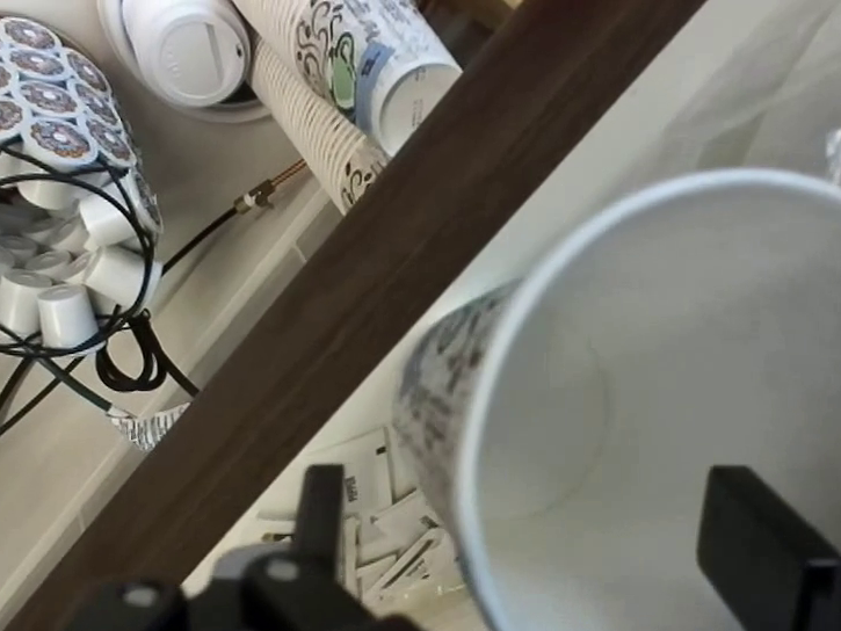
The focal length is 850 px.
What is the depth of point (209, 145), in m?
0.86
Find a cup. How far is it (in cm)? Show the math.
Location: (17, 314)
Edge pixels: (10, 331), (30, 272)
Apparent size = sqrt((30 - 10)^2 + (331 - 272)^2) = 62 px
Real size ≈ 4.9 cm
Distance = focal length * real size / apparent size = 850 * 4.9 / 62 = 67.2 cm
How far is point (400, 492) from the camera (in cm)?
26.8
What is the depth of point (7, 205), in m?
0.68
